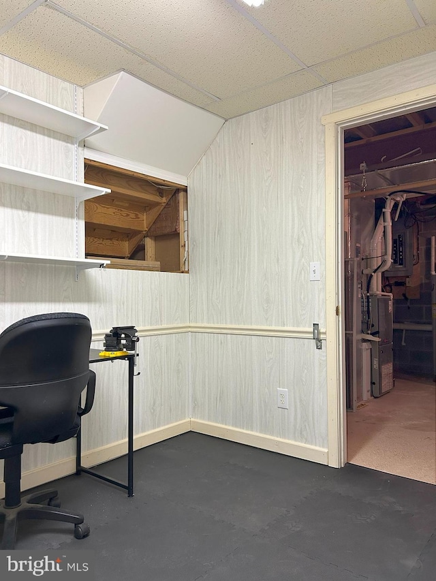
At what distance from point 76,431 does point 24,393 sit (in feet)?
1.36

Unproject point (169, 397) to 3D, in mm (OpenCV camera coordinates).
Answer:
(-386, 848, 3496)

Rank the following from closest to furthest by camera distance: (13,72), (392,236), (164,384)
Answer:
(13,72) < (164,384) < (392,236)

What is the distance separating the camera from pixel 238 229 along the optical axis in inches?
134

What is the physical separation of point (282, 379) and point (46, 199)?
197 centimetres

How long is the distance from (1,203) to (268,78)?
179 centimetres

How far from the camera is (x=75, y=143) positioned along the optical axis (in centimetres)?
284

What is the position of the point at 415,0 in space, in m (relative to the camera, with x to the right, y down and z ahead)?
(0.91, -1.34, 2.03)

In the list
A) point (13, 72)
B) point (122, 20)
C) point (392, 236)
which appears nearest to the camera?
point (122, 20)

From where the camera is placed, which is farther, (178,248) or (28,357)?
(178,248)

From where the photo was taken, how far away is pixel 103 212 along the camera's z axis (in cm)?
334

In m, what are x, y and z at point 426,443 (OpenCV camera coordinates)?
(1.59, 1.17, 3.38)

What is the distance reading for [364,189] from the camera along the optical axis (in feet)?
16.1

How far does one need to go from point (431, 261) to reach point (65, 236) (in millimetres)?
5474

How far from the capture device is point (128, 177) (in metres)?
3.35

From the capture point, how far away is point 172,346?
353cm

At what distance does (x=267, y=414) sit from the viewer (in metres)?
3.21

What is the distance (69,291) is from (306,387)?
1.70 metres

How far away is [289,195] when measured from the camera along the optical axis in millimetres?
3109

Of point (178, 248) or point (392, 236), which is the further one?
point (392, 236)

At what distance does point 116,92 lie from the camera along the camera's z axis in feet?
9.07

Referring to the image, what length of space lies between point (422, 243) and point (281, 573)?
5880mm

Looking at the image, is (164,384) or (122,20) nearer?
(122,20)
